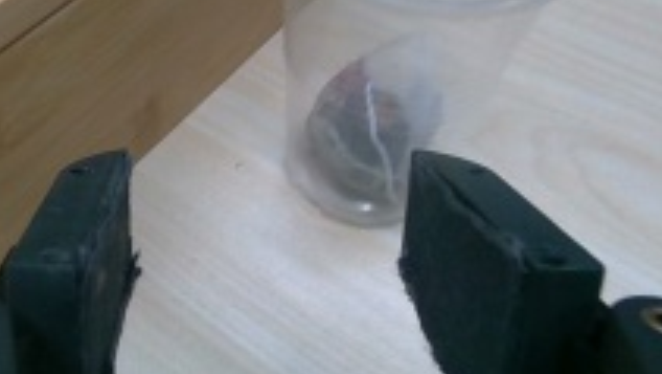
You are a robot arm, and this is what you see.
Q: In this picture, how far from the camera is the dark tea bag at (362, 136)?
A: 7.0 inches or so.
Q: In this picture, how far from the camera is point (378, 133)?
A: 7.0 inches or so.
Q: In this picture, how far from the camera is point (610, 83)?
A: 10.4 inches or so.
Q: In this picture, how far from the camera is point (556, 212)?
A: 8.9 inches or so.
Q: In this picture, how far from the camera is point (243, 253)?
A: 8.0 inches or so.
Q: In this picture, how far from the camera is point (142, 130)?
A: 8.3 inches or so.
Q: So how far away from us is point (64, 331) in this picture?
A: 2.7 inches or so.
